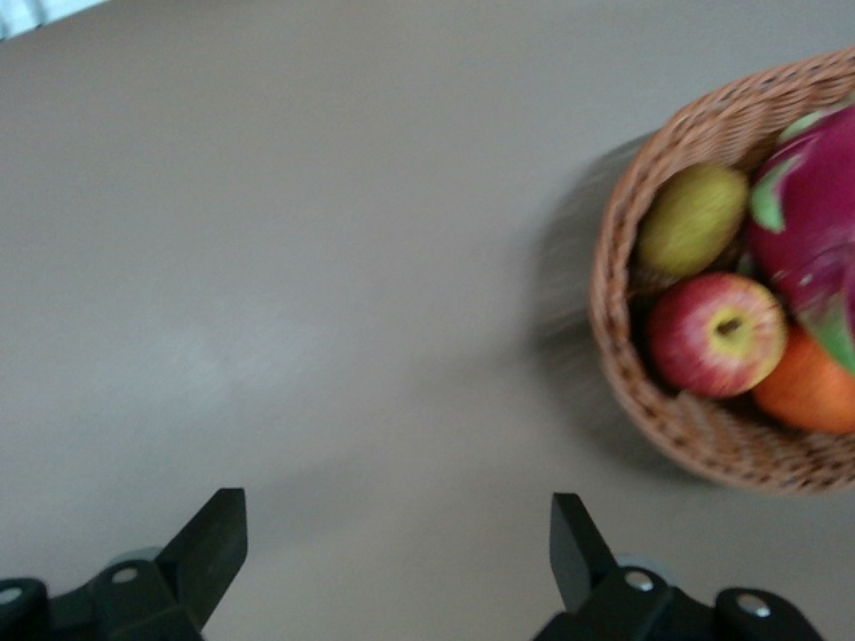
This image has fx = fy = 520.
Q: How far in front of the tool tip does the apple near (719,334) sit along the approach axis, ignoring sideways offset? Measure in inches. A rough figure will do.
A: approx. 5 inches
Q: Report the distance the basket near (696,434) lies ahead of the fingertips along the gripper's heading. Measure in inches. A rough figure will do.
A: approx. 5 inches
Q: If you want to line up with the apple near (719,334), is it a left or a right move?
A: right
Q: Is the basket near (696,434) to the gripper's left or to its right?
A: right
